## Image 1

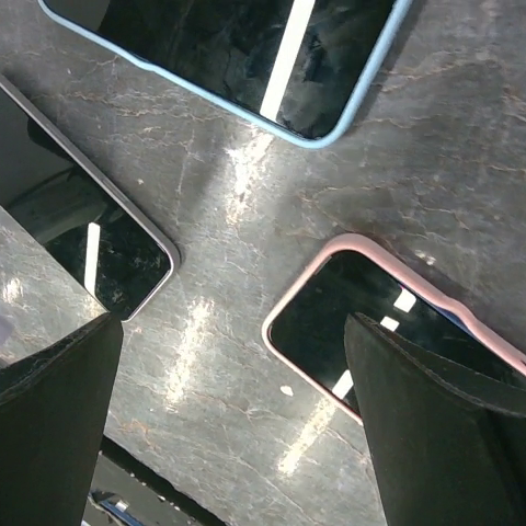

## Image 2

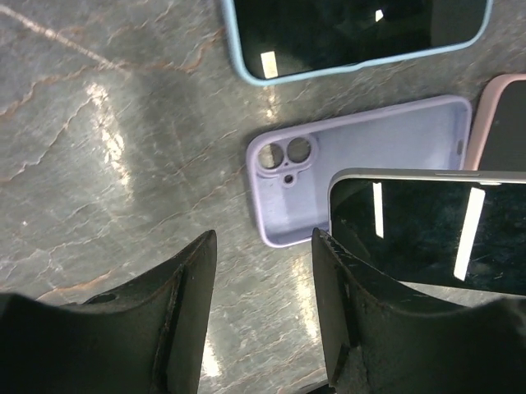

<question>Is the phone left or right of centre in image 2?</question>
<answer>Right.</answer>
